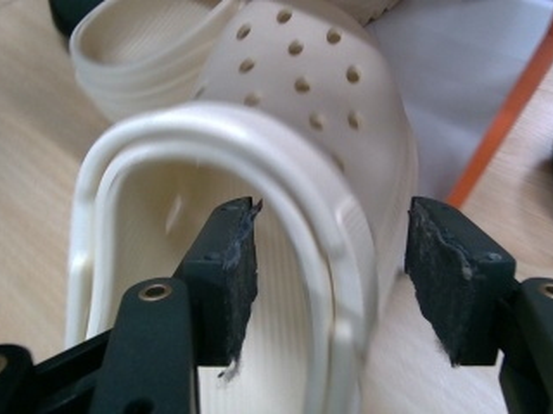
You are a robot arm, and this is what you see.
Q: Say the depth of point (382, 323). Answer in inches. Round it. Number only.
A: 7
Q: What's the distance between point (374, 392) and point (429, 394) in inches? Round it. Number only.
A: 1
Q: Check the photo: how much farther is point (536, 128) than point (374, 392) in inches? Round it. Number only.
A: 2
Q: what depth is point (429, 394) at
Answer in inches. Round it. Number only.
A: 6
Q: What's the camera's distance to point (109, 47) in inches? Round it. Number only.
A: 9
Q: Please compare point (489, 47) and point (204, 332) and say which is nearer to the camera.
A: point (204, 332)
